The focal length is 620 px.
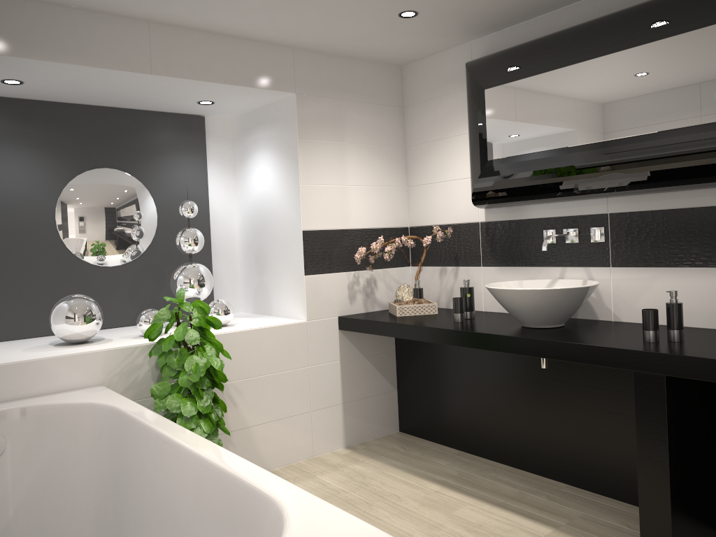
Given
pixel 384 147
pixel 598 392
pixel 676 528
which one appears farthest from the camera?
pixel 384 147

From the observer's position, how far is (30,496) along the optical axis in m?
2.67

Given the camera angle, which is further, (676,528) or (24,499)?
(24,499)

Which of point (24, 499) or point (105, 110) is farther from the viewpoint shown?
point (105, 110)

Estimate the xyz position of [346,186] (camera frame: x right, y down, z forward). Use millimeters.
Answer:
(-75, -401, 4026)

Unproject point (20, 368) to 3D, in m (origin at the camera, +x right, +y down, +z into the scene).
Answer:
(-1.55, 0.55, 2.84)

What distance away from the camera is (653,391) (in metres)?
2.38

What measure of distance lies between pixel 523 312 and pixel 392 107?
1890mm

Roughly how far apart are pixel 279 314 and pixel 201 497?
218cm

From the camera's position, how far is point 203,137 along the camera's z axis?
429 centimetres

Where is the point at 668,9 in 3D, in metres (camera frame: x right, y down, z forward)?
(1.34, -1.03, 2.68)

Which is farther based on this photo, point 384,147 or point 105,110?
point 384,147

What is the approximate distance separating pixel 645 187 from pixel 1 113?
137 inches

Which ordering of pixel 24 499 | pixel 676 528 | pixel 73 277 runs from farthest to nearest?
pixel 73 277 → pixel 24 499 → pixel 676 528

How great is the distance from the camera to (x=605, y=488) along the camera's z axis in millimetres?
3069

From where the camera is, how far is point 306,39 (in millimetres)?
3665

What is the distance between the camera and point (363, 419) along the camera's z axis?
407cm

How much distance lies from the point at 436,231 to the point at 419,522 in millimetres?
1779

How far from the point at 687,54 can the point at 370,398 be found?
8.85ft

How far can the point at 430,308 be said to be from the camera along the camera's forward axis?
12.6ft

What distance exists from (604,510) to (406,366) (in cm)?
157

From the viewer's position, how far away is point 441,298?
4.15 metres

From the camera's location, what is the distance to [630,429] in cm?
295
